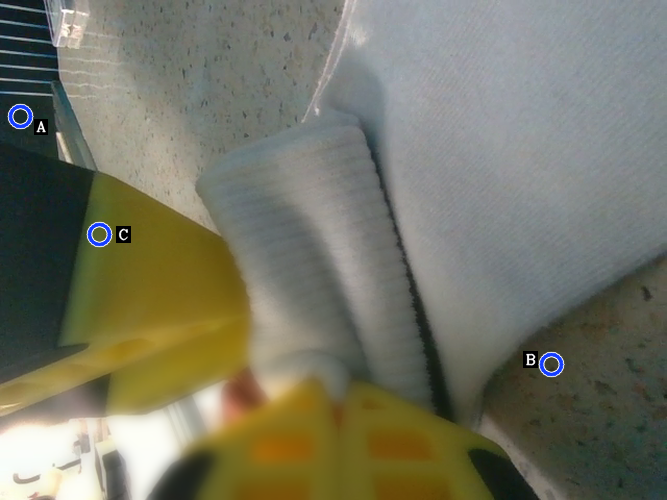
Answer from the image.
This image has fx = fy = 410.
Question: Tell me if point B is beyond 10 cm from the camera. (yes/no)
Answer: no

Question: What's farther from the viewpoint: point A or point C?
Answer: point A

